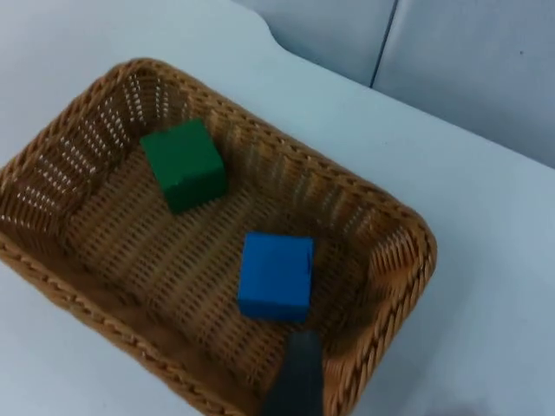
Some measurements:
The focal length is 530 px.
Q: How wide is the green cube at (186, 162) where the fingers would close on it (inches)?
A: Best guess: 1.9 in.
